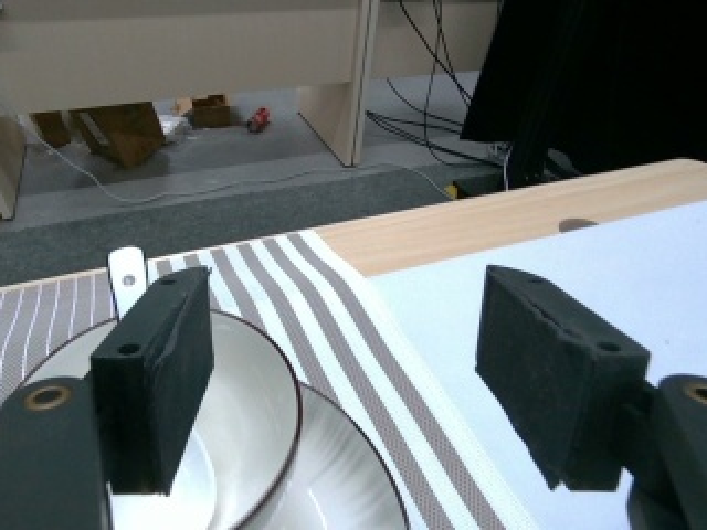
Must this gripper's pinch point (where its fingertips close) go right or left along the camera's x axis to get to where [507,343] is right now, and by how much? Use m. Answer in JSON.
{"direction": "right", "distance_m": 0.031}

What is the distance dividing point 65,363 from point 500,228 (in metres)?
0.378

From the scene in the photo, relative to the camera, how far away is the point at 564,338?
0.078 meters

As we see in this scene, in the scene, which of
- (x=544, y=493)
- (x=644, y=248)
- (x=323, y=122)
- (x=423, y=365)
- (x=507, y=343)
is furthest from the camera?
(x=323, y=122)

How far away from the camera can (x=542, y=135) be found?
5.066ft

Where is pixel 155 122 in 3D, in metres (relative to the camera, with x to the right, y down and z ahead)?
(-0.746, -0.537, 1.738)

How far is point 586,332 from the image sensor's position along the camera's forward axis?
78 millimetres

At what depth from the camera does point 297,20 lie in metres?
1.430

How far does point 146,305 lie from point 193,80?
1515mm

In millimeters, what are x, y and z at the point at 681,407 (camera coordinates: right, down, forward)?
(42, 18, 65)

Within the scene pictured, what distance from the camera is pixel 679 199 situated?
1.732ft

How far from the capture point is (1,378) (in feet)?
0.847

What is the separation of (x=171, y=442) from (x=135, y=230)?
151.5cm

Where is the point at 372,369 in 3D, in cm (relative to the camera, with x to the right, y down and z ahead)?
(1.0, 6.4, 29.2)

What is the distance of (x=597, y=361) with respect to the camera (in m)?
0.072

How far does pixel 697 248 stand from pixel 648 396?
1.406 feet

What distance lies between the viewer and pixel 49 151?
1.743m

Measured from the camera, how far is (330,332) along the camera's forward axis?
0.310 meters

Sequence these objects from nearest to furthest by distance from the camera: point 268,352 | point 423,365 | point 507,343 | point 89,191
point 507,343 → point 268,352 → point 423,365 → point 89,191

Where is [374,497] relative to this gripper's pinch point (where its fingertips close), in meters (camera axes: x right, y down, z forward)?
(0.010, 0.094, 0.096)

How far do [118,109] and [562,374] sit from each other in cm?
180.9

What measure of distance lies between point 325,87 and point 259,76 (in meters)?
0.426

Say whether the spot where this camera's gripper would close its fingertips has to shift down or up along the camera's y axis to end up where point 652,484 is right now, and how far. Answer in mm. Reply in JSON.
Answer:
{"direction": "down", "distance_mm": 22}

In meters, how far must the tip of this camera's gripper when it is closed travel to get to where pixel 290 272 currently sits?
0.251

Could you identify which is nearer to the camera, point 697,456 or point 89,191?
point 697,456

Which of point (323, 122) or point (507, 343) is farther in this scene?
point (323, 122)

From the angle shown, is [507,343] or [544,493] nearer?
[507,343]
